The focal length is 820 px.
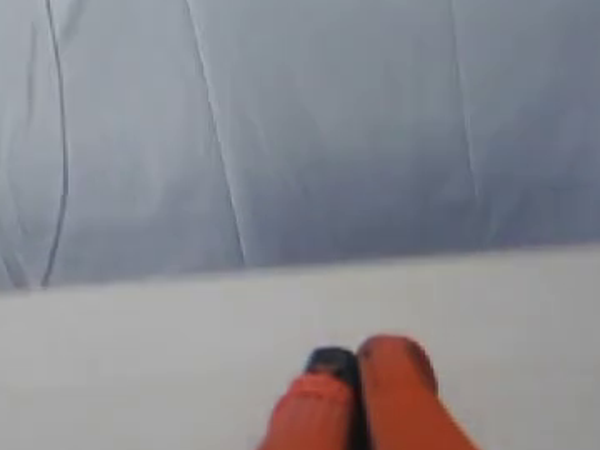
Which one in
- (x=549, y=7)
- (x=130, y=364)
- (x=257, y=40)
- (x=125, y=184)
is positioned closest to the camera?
(x=130, y=364)

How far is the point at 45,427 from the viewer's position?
0.58 metres

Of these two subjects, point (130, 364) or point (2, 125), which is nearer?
point (130, 364)

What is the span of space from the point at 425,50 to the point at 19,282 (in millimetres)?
532

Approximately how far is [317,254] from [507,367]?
1.132ft

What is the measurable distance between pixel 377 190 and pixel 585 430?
15.26 inches

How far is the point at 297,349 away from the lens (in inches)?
24.14

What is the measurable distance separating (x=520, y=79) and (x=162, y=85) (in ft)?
1.15

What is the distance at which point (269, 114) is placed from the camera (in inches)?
31.99

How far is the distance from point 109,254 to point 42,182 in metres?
0.10

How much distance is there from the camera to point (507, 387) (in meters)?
0.52

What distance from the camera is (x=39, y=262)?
94.5 cm

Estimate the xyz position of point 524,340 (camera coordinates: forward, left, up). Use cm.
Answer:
(56.8, -15.6, -8.1)

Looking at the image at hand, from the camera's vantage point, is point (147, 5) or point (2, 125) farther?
point (2, 125)

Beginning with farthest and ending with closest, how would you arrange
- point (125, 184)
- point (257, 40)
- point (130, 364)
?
1. point (125, 184)
2. point (257, 40)
3. point (130, 364)

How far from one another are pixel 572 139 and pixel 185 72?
37.9cm

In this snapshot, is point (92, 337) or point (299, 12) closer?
point (92, 337)

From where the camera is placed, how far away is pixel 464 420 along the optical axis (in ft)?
1.64

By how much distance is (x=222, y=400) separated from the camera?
56.7 cm

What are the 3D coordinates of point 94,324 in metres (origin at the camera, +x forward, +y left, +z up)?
(0.706, 0.171, -0.082)

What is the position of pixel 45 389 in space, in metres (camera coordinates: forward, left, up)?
(0.622, 0.184, -0.119)

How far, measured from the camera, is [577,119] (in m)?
0.74

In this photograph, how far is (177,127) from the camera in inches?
33.13
